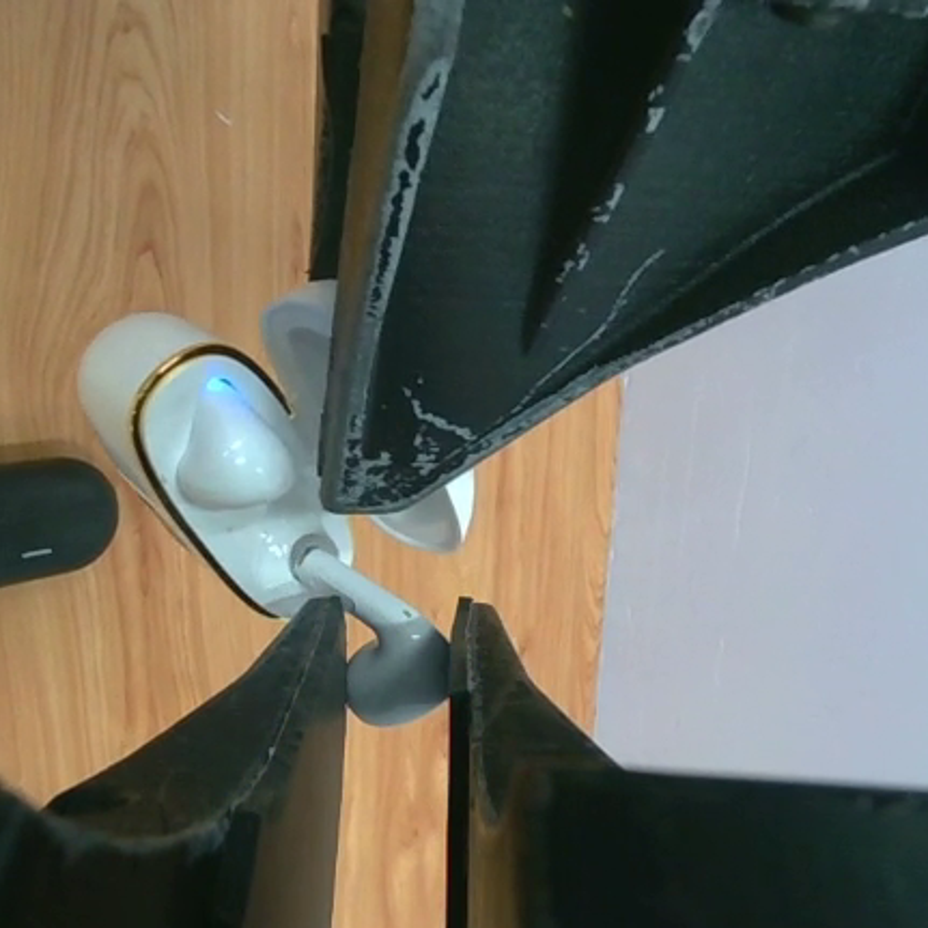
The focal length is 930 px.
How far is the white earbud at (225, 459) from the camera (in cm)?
12.9
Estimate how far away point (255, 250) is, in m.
0.360
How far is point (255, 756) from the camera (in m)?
0.084
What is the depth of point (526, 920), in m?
0.031
